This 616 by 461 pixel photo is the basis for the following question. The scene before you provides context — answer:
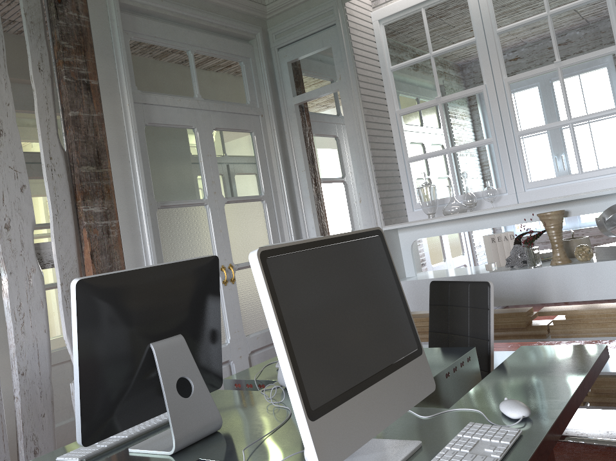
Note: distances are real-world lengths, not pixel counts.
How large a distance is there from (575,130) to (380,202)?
1187 millimetres

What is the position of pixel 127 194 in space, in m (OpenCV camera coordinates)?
(-0.91, -0.18, 2.86)

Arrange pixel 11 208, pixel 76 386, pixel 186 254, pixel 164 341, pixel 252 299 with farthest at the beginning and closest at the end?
pixel 252 299 > pixel 186 254 > pixel 11 208 > pixel 164 341 > pixel 76 386

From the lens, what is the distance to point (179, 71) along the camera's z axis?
333 centimetres

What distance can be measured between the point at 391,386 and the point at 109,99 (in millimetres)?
2214

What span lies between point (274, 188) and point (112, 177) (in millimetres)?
1261

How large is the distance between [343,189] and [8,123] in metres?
2.62

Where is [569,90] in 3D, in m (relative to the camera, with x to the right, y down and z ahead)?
(1.48, -0.79, 3.16)

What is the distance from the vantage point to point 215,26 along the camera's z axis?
3.54 m

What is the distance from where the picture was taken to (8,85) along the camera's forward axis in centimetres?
249

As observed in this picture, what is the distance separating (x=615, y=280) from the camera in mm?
2815

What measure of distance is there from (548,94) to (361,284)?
248 centimetres

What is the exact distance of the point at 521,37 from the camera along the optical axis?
10.8 ft

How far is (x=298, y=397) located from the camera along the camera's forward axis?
104 centimetres

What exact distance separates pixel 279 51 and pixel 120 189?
167 centimetres

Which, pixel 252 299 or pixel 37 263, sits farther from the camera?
pixel 252 299

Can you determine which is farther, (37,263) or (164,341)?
(37,263)

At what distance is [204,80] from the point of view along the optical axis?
3.48 metres

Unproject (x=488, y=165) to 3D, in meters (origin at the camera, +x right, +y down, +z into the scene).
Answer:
(1.11, -0.40, 3.48)

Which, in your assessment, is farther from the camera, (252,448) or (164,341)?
(164,341)

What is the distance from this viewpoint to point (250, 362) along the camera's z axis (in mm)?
3471

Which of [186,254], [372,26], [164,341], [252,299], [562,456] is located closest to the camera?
[164,341]

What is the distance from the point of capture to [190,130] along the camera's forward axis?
10.9 ft
